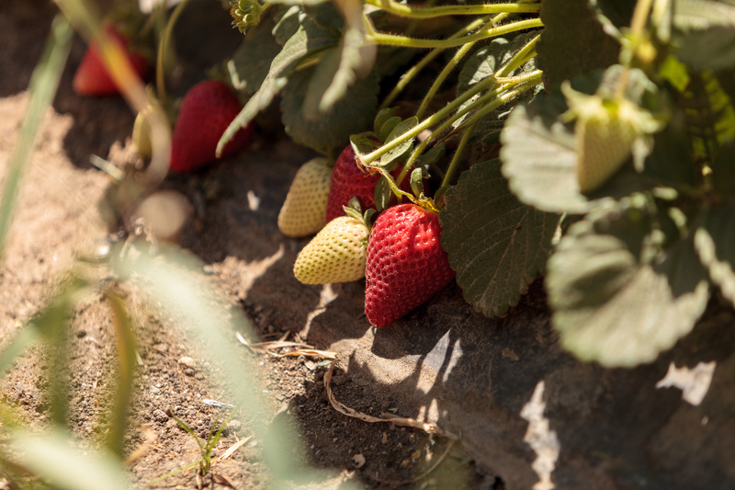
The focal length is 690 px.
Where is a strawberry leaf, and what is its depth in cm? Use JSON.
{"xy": [623, 288], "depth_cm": 21.1}
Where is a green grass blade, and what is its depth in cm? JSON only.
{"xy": [122, 369], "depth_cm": 22.5}
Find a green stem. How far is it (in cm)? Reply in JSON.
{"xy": [452, 42], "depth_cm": 27.2}
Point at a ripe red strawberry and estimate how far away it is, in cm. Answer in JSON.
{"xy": [403, 263], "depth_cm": 28.1}
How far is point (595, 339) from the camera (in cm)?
20.7
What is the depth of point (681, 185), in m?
0.217
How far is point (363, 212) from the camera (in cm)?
31.3
